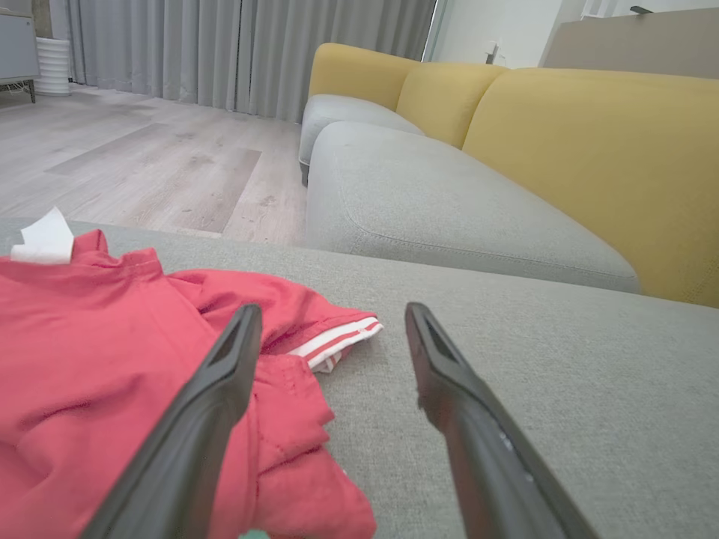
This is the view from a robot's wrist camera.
Question: Which one is more distant from the lens: the point at [583, 323] or the point at [601, 133]?
Answer: The point at [601, 133] is further.

Question: Now find how far the point at [601, 133] is from the point at [419, 144].
Answer: About 48.1 cm, straight-line.

Question: What's farther from the viewpoint: the point at [303, 474] or the point at [326, 374]?
Answer: The more distant is the point at [326, 374].

